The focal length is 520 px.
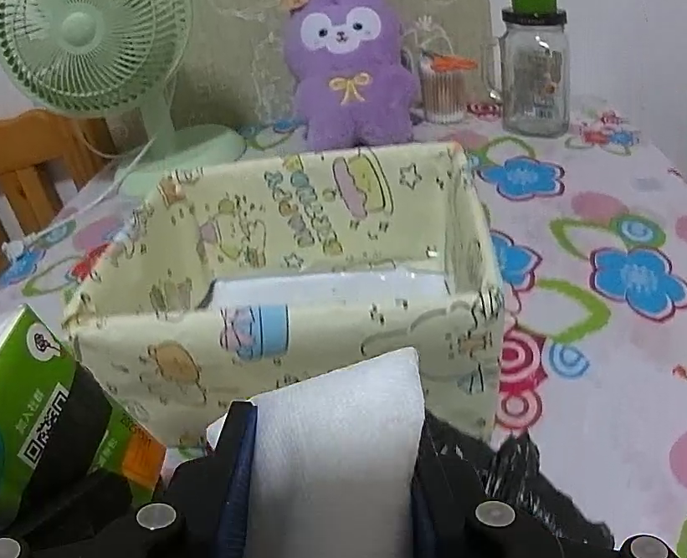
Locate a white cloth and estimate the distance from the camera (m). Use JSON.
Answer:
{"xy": [336, 468], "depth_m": 0.093}

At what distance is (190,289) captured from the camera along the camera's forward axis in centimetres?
33.3

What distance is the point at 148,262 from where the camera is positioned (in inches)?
11.23

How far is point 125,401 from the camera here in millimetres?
234

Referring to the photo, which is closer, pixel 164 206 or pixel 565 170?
pixel 164 206

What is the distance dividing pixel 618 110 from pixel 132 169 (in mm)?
654

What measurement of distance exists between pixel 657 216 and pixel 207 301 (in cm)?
37.0

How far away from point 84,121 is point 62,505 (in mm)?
684

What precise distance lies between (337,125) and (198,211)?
251 mm

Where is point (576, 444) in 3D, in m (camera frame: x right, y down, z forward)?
(0.117, 0.082, 0.231)

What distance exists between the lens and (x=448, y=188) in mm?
309

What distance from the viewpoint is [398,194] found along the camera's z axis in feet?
1.040

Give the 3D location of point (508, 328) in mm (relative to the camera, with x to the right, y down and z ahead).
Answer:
(101, 30, 305)

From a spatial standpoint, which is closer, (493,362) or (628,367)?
(493,362)

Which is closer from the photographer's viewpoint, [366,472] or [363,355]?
[366,472]

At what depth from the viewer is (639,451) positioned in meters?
0.219

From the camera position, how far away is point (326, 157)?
31.1 cm

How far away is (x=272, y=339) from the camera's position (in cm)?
19.5
